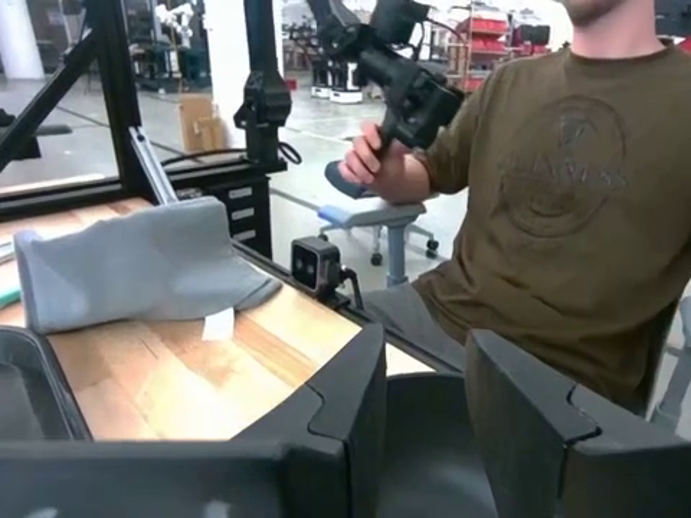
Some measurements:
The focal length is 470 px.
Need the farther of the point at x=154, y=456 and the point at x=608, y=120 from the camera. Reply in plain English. Between the point at x=154, y=456 and the point at x=608, y=120, the greater distance from the camera belongs to the point at x=608, y=120.
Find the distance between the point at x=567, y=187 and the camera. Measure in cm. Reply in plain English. From where the picture was taken, the point at x=567, y=187 is about 55.4 cm away.
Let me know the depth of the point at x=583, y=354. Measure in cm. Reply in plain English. By my estimate, the point at x=583, y=354 is 58.5 cm from the camera.
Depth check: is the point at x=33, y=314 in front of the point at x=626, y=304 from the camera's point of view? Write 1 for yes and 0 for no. 1
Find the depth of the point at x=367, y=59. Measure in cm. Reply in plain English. The scene depth at the point at x=367, y=59 is 52.8 cm.
